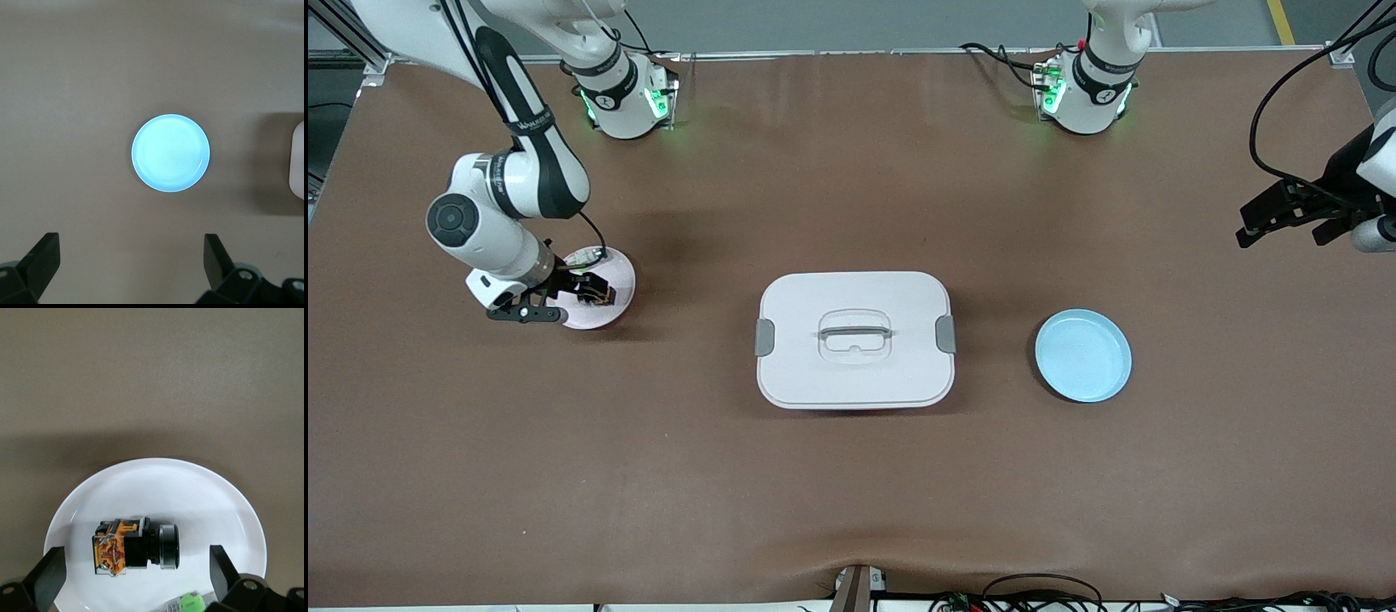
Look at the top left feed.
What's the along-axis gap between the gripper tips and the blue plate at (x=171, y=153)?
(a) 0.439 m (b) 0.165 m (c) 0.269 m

(a) 0.439 m

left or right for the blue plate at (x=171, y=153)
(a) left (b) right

(b) right

